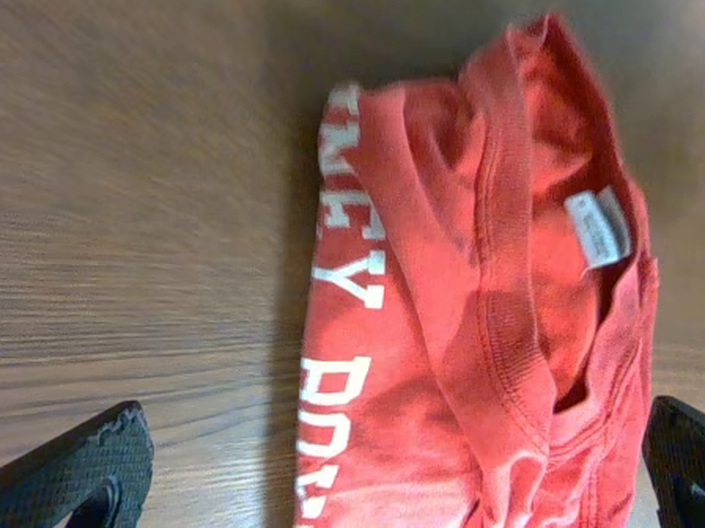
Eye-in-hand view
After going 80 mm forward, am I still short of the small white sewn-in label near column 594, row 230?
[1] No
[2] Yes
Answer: 2
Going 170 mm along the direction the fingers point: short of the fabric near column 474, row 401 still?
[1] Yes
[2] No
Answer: 2
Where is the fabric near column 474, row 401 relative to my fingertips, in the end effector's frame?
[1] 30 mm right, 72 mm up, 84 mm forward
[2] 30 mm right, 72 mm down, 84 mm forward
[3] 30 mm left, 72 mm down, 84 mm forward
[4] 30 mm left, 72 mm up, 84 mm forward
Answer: 2
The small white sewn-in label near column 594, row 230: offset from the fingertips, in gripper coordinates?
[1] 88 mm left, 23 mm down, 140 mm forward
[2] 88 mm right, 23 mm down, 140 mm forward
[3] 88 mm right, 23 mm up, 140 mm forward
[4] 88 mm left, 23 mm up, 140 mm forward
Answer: 2
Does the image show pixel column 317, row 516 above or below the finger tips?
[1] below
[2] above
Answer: 1
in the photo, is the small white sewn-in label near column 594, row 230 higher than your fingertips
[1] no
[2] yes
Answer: 2
